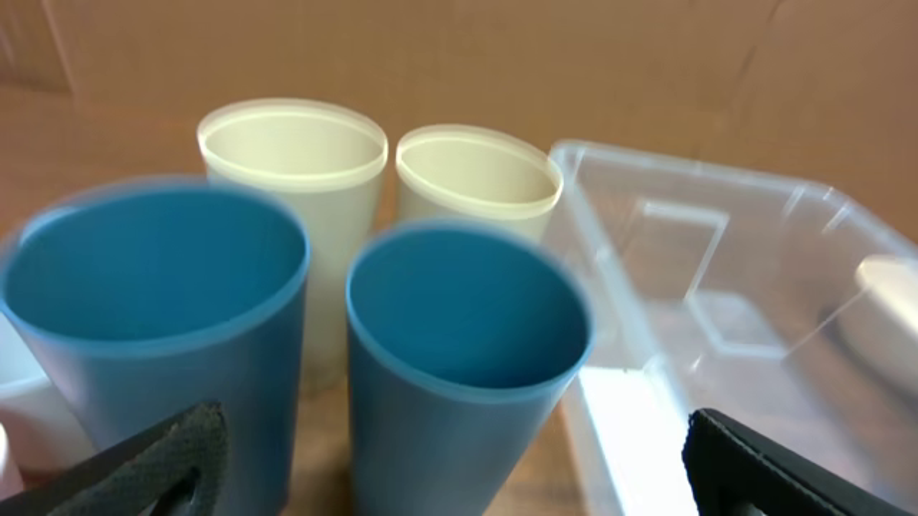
How far into the scene is the container located at 712,251, counting from the camera? Measure in cm.
44.9 centimetres

Does the extended centerline of the gripper come within 3 centimetres of the light-blue cup located at 469,314?
no

From the jaws, how far left or right is the container located at 712,251? Measure in cm.
right: 24.2 centimetres

